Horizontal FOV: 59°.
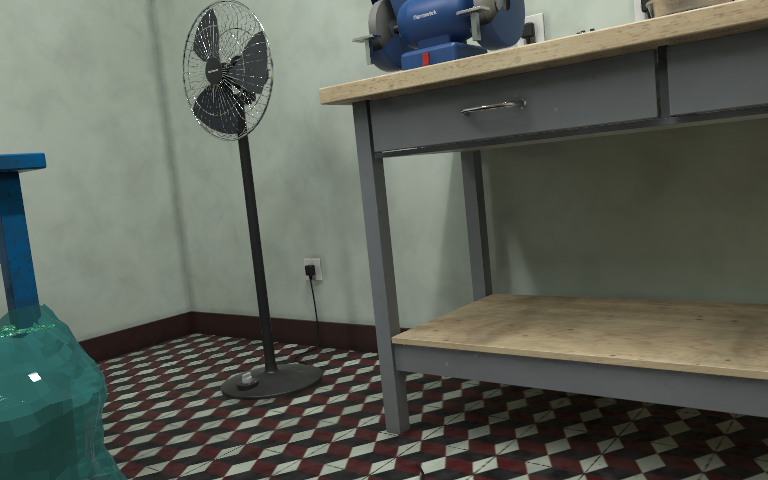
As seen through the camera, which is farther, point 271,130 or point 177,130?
point 177,130

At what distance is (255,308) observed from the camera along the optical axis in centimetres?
280.5

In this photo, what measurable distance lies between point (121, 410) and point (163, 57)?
1.58 meters

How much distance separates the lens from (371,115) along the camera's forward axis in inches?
61.76

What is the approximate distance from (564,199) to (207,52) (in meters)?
1.17

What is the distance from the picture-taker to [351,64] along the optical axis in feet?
7.60

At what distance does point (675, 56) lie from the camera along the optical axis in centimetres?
115.6

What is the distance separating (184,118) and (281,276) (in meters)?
0.83

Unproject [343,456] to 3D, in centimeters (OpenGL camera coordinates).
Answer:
(-9.4, -50.1, -156.9)

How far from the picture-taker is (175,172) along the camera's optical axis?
3002 millimetres

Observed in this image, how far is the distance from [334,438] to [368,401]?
25.9cm

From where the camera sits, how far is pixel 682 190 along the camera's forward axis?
172.5cm

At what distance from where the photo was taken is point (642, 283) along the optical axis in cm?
182.1

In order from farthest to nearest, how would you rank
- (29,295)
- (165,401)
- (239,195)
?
1. (239,195)
2. (165,401)
3. (29,295)

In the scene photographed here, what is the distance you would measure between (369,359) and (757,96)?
1560 mm

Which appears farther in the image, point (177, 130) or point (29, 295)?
point (177, 130)

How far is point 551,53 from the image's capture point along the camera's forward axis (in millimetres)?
1229

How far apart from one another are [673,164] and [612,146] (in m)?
0.16

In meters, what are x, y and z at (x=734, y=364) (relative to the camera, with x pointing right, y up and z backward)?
(0.616, -0.219, -1.192)

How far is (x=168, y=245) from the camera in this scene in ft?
9.81

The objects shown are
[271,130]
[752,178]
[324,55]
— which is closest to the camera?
[752,178]

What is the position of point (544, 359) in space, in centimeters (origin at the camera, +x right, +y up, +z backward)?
(33.2, -24.7, -140.2)
